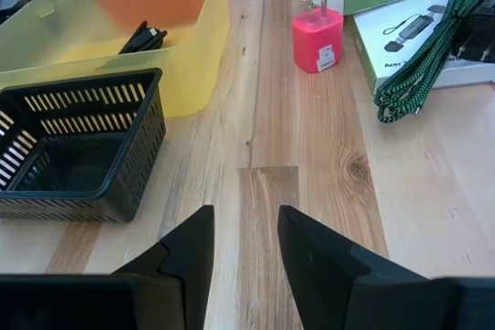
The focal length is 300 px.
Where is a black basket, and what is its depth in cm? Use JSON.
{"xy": [49, 159], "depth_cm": 26.0}
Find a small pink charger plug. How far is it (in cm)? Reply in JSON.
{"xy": [317, 26], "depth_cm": 23.2}
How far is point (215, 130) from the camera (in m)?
0.239
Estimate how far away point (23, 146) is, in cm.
26.0
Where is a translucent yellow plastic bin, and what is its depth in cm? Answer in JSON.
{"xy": [60, 39], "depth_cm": 39.8}
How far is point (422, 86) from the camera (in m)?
0.190
